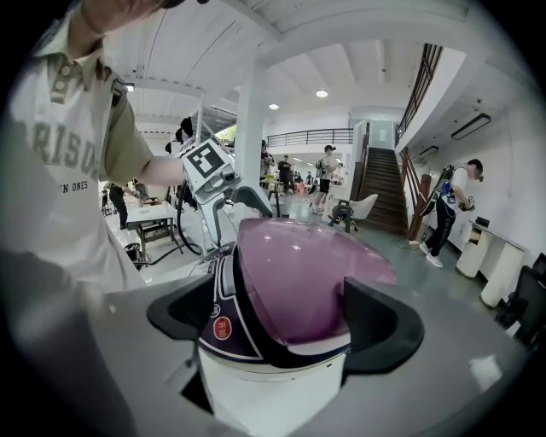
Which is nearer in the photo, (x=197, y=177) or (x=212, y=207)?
(x=197, y=177)

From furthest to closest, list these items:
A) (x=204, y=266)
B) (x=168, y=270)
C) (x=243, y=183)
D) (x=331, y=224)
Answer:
1. (x=168, y=270)
2. (x=331, y=224)
3. (x=243, y=183)
4. (x=204, y=266)

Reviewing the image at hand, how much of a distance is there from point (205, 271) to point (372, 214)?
11.432ft

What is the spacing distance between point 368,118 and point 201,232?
8.10 metres

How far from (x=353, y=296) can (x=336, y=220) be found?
1220 mm

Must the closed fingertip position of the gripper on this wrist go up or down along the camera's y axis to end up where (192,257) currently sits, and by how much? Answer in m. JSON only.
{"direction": "down", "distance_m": 0.581}

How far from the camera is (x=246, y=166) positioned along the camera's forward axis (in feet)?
4.49

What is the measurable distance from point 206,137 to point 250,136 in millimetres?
653

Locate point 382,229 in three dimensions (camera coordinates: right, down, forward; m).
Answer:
(2.327, 0.315, 2.355)

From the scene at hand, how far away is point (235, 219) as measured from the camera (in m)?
1.62

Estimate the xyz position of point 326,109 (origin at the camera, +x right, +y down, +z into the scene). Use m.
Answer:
(2.579, -5.508, 5.361)

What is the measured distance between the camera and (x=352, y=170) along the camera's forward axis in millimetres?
2302

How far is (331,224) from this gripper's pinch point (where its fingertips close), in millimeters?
1176

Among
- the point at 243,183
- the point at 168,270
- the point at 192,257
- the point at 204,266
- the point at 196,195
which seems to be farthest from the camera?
the point at 192,257

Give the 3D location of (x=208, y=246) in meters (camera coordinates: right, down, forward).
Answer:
(-0.913, 0.419, 1.571)

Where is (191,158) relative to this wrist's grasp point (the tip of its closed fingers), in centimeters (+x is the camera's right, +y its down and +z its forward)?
(-13.9, -15.0, 7.9)

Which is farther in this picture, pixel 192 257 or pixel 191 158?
pixel 192 257

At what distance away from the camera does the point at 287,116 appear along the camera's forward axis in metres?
6.57

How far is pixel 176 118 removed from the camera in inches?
107.49

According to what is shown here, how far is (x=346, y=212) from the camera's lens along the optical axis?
3.571ft

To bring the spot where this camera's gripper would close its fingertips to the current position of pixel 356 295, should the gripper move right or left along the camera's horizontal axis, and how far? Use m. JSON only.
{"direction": "right", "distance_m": 0.052}

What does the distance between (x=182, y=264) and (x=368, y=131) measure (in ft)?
24.70

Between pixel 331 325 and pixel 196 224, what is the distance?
1767mm

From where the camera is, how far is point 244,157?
4.305 ft

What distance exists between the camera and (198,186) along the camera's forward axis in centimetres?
19.7

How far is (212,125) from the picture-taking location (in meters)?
1.54

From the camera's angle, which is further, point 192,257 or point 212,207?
point 192,257
